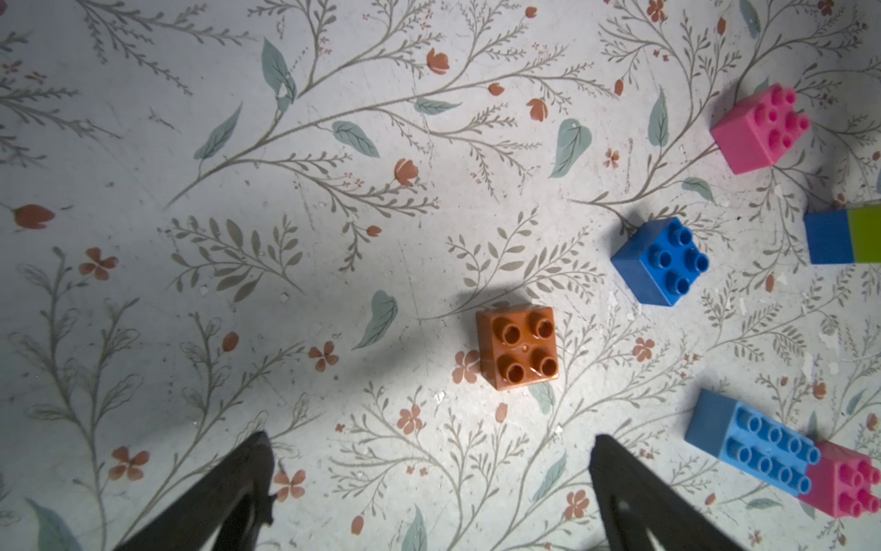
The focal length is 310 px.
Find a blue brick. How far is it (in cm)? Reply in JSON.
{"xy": [738, 435], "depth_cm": 16.9}
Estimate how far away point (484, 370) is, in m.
0.149
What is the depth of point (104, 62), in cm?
12.1
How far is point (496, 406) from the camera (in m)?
0.157
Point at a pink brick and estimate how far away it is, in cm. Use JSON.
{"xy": [763, 127], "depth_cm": 16.9}
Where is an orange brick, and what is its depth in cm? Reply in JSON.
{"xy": [515, 329], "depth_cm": 13.6}
